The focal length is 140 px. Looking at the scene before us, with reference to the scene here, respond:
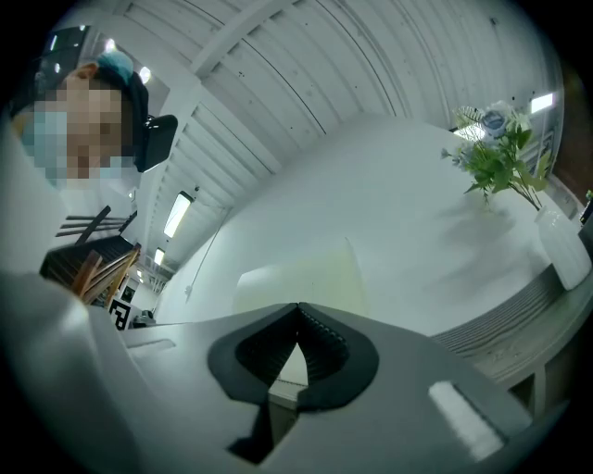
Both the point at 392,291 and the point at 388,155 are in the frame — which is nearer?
the point at 392,291

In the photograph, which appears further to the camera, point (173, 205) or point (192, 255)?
point (192, 255)

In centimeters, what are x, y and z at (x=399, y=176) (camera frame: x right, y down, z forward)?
(30.7, -17.8, 35.9)

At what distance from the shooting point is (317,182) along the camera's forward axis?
673 millimetres

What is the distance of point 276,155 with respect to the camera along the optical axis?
50.28 inches

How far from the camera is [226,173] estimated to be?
1564mm

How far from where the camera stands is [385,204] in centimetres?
34.1

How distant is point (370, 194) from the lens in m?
0.400

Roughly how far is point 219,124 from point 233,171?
0.575 m

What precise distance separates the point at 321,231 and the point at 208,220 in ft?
7.747

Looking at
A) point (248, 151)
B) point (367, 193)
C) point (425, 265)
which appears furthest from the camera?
point (248, 151)

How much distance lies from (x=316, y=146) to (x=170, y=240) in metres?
3.590

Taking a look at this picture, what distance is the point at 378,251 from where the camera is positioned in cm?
28.5

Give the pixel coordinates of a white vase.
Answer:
(563,248)

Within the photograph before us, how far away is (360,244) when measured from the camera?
325 millimetres

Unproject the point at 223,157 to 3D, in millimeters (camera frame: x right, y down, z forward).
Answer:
(-907, -905, 1419)

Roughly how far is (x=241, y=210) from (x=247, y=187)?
477 mm

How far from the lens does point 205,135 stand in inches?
47.64
